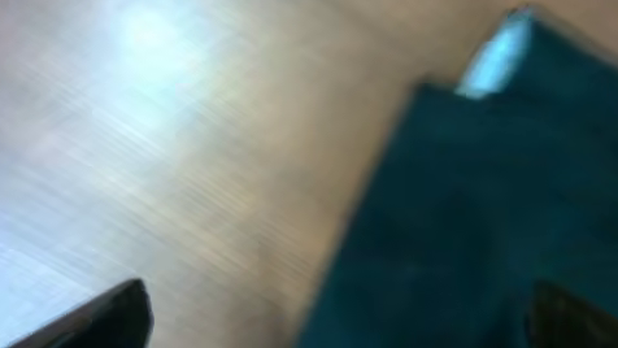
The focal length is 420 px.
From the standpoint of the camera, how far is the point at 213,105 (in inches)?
7.53

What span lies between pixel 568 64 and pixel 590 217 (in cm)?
7.8

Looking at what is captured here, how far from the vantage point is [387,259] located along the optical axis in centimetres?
19.8

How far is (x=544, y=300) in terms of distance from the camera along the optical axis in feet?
0.280

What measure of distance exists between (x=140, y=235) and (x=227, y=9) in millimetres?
107

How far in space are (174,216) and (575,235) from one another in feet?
0.635

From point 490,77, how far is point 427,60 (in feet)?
0.103

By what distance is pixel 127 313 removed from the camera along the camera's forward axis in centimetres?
9.1

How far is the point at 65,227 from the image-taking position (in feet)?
0.624

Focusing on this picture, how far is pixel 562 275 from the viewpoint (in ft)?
0.667

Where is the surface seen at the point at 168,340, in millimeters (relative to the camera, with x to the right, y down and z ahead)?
(-62, 74, 196)

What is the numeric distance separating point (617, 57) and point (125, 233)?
10.10 inches

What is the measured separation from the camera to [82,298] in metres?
0.193

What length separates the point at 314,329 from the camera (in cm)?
19.9

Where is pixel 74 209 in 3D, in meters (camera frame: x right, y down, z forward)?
(-0.100, 0.015, 0.190)

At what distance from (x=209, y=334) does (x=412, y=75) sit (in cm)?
15.1

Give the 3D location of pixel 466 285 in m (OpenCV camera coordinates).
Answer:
(0.076, 0.053, 0.200)

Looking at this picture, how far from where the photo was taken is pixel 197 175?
0.632 feet
